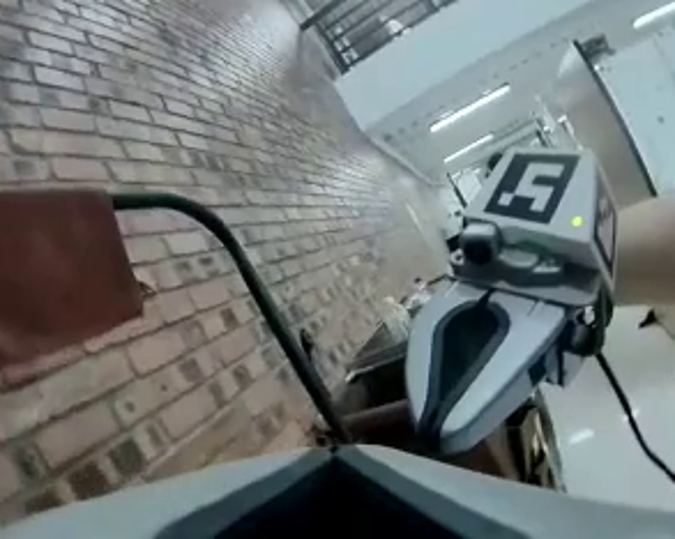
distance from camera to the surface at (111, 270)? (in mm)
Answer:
roughly 297 millimeters
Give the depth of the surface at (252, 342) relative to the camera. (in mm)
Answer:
roughly 768 millimeters
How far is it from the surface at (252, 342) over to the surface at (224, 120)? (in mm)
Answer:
roughly 785 millimeters
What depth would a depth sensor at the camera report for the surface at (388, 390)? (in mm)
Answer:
roughly 994 millimeters
